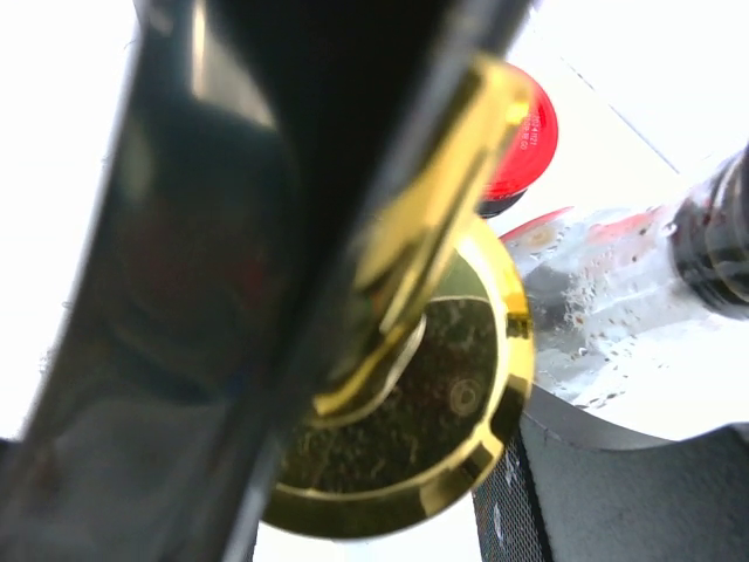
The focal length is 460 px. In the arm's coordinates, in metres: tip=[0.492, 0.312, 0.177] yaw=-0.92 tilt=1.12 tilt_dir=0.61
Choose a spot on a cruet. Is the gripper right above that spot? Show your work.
Cruet: at (410, 468)
Spot straight below the gripper: (366, 345)
Gap right in the picture ≈ -0.004 m
Gap up in the picture ≈ -0.025 m
Picture right, in the arm's axes = (cos(yaw), sin(yaw)) = (cos(-0.92), sin(-0.92)) = (0.606, -0.796)
Picture up, in the arm's axes = (-sin(yaw), cos(yaw)) = (0.796, 0.606)
Move = gap right × picture right + gap up × picture up = -0.004 × (0.606, -0.796) + (-0.025) × (0.796, 0.606) = (-0.022, -0.012) m
Goal = tip + move = (0.492, 0.312) + (-0.022, -0.012) = (0.470, 0.300) m
Distance to move = √((-0.022)² + (-0.012)²) = 0.025 m
Lined up (within 0.02 m)? 0.025 ≥ 0.02, so no
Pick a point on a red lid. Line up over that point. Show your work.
Red lid: at (524, 130)
Spot straight below the gripper: (366, 345)
Gap right in the picture ≈ 0.069 m
Gap up in the picture ≈ 0.092 m
Picture right, in the arm's axes = (cos(yaw), sin(yaw)) = (cos(-0.92), sin(-0.92)) = (0.606, -0.796)
Picture up, in the arm's axes = (-sin(yaw), cos(yaw)) = (0.796, 0.606)
Move = gap right × picture right + gap up × picture up = 0.069 × (0.606, -0.796) + 0.092 × (0.796, 0.606) = (0.115, 0.001) m
Goal = tip + move = (0.492, 0.312) + (0.115, 0.001) = (0.607, 0.313) m
Distance to move = √(0.115² + 0.001²) = 0.115 m
Already lined up (within 0.02 m)? 0.115 ≥ 0.02, so no
